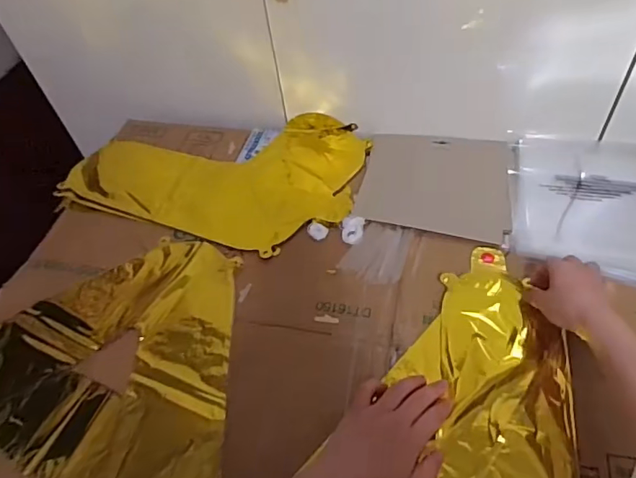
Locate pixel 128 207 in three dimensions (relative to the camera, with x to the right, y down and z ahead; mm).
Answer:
(-257, -45, 716)

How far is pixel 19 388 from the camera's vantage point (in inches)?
22.98

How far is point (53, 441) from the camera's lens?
54.2 cm

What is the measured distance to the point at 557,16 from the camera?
625mm

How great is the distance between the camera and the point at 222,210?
70.2cm

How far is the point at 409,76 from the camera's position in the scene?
0.70m

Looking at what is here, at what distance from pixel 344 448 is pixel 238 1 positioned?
0.55m

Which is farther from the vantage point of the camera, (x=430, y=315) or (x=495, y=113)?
(x=495, y=113)

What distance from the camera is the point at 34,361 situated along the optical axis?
23.52 inches

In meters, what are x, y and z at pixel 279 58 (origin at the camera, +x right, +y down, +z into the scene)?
(-0.051, -0.253, 0.698)

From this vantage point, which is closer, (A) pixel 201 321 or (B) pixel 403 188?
(A) pixel 201 321

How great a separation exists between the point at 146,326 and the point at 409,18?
0.50 metres

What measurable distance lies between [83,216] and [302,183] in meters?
0.30

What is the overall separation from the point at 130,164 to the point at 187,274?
0.24 meters

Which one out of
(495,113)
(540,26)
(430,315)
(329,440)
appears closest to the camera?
(329,440)

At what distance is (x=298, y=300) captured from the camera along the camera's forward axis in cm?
59.8

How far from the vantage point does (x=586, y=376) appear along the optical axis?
19.95 inches

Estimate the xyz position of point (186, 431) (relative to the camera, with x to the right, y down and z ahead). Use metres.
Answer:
(-0.129, 0.190, 0.528)

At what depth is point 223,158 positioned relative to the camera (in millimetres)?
776

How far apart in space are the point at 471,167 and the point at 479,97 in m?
0.12

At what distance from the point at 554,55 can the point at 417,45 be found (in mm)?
190

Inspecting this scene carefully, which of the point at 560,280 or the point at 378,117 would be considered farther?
the point at 378,117

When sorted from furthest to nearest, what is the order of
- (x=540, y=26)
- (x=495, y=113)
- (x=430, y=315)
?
(x=495, y=113)
(x=540, y=26)
(x=430, y=315)
